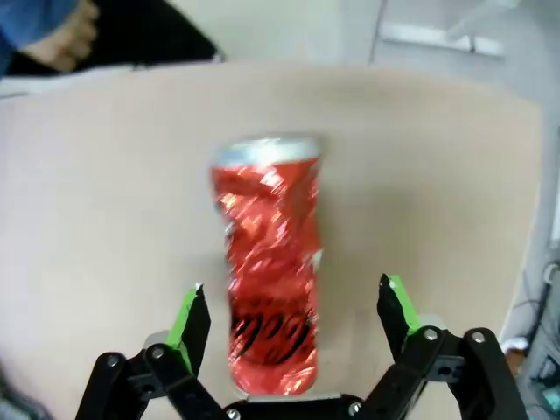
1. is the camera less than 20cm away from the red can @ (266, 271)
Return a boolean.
true
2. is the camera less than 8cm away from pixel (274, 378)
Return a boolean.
false
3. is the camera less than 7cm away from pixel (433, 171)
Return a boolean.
false
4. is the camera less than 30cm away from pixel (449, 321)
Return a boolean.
true
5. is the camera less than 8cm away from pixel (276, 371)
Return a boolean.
false
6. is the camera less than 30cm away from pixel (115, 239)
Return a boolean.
true
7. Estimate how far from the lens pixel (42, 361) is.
23.8cm
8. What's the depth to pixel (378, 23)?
92.3cm
